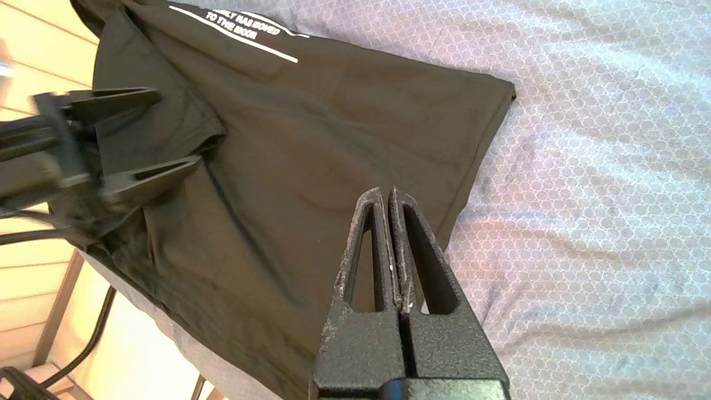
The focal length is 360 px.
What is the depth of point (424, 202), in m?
0.28
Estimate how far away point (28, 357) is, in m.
1.32
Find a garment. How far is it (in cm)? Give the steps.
Pixel: (319, 118)
Edges: (214, 350), (297, 34)
Size in the image = sqrt((297 - 214)^2 + (350 - 34)^2) = 327 px
True size ≈ 31.0 cm
Depth = focal length * true size / size in the image = 360 * 31.0 / 327 = 34.1 cm
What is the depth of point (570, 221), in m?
0.25
